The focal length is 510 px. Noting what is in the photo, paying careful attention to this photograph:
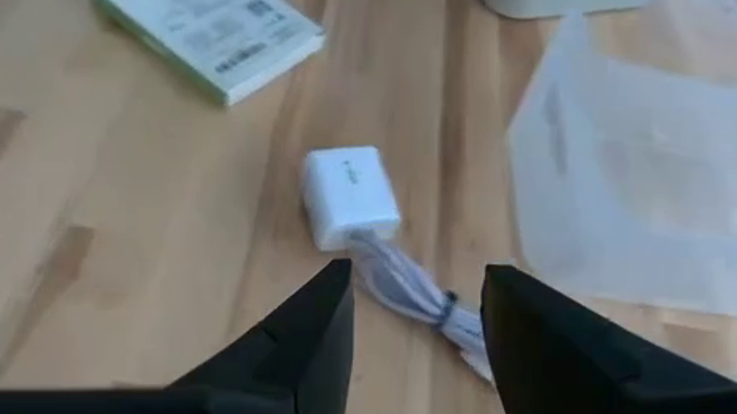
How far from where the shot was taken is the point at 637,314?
27.9cm

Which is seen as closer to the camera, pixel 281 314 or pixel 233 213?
pixel 281 314

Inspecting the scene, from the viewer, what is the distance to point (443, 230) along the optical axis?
0.28 meters

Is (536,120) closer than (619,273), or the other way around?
(619,273)

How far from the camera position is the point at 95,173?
0.25 metres

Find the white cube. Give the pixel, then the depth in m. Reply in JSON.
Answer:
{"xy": [345, 195], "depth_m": 0.247}

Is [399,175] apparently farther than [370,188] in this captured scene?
Yes

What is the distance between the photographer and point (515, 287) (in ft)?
0.29

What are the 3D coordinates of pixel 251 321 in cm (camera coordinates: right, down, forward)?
(-5.2, 5.1, 23.2)

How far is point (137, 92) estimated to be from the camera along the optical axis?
0.936 ft

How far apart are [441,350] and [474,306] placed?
0.101 ft

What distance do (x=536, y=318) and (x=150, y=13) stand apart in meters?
0.30

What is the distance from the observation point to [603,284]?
10.44 inches

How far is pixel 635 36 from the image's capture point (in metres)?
0.43

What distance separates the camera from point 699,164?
14.02 inches

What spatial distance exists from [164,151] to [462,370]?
18.6 centimetres

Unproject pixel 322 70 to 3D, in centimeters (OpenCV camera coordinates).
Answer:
(-3.0, -8.8, 32.7)

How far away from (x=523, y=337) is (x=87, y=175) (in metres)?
0.24
